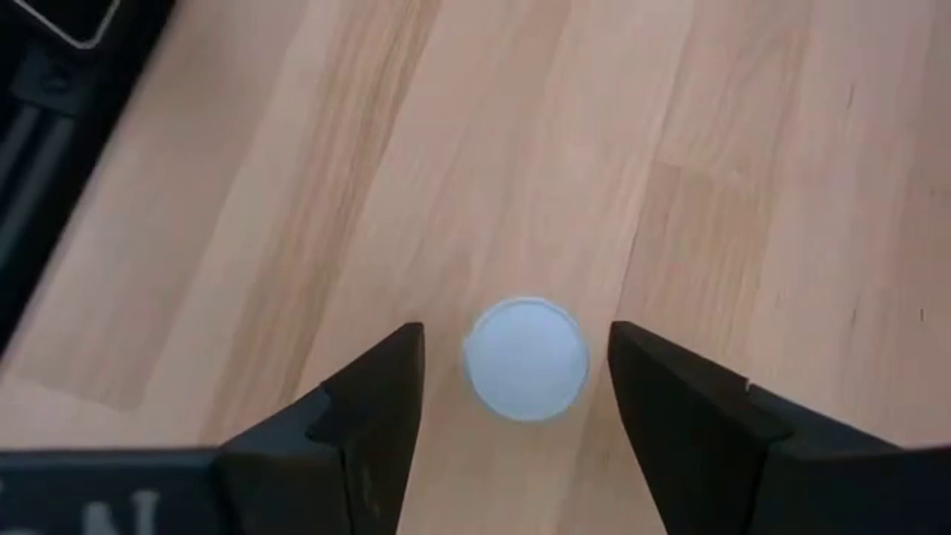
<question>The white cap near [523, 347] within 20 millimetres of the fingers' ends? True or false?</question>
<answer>True.</answer>
